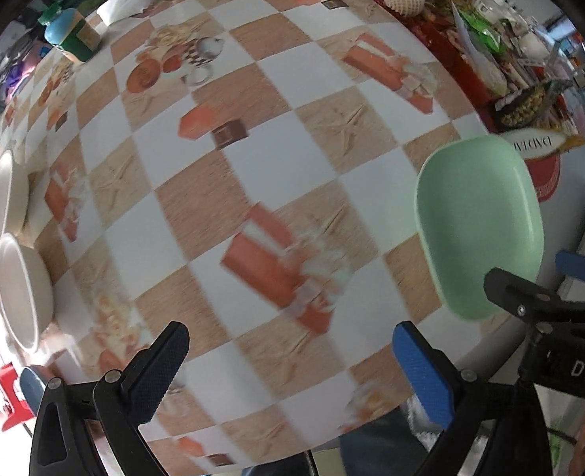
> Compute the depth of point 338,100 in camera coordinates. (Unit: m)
Around 0.184m
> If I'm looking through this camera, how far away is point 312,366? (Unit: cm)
Around 17.3cm
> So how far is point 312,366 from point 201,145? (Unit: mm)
Around 199mm
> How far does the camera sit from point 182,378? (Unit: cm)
Around 17.2cm
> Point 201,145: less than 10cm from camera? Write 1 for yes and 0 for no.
0
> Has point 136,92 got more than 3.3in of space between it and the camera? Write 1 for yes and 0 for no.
1
